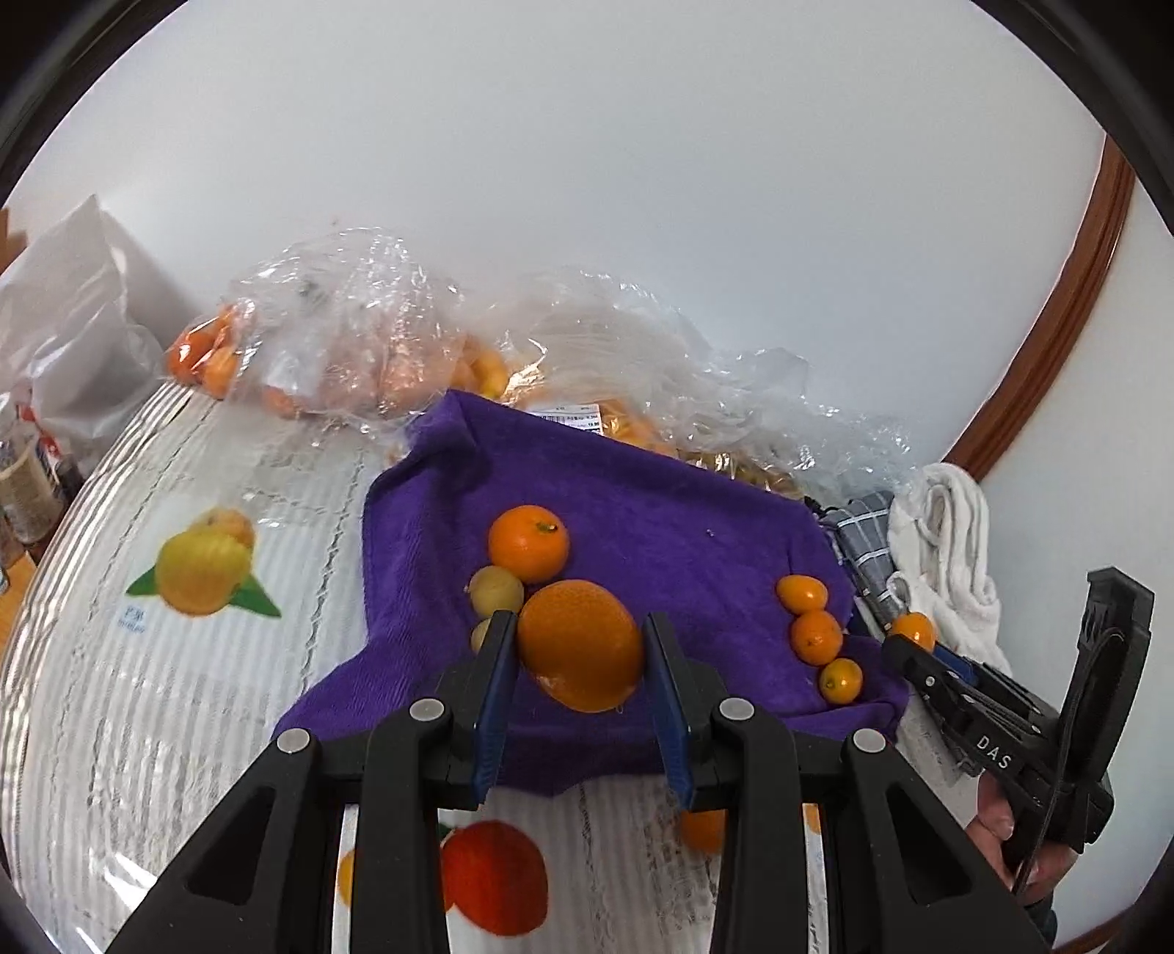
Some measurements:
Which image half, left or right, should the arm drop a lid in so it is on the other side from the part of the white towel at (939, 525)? left
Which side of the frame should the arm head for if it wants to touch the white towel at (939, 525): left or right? right
